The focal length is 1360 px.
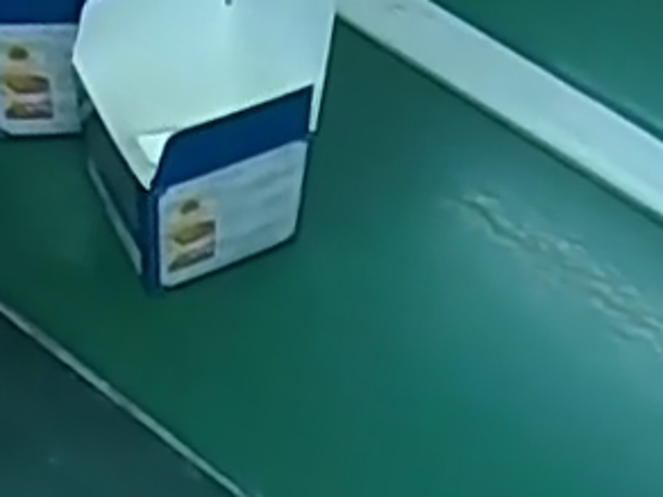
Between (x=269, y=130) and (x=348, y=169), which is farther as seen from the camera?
(x=348, y=169)

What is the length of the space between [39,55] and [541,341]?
10.79 inches

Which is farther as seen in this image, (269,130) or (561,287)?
(561,287)

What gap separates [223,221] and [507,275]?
0.487 ft

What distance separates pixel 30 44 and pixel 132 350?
15.1cm

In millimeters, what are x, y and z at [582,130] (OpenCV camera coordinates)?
(127, -60, 701)

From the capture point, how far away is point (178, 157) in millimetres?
560

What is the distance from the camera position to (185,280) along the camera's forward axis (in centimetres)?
63.9

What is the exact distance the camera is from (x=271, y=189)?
0.610 metres

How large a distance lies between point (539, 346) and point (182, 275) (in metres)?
0.173

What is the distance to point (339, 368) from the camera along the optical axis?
65.6 cm

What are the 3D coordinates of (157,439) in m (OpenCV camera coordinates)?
(-0.077, 0.085, 0.604)

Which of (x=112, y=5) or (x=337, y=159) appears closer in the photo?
(x=112, y=5)

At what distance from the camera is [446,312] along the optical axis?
2.186 feet

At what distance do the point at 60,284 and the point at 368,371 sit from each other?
0.154 meters

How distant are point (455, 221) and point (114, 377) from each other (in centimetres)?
18.5

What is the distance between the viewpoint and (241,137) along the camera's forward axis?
1.880 ft

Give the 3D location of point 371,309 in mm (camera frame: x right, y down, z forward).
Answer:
(19, 30, 666)

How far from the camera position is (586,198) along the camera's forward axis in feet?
2.249

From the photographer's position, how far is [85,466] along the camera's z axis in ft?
1.964

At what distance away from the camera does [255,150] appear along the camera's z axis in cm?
58.0
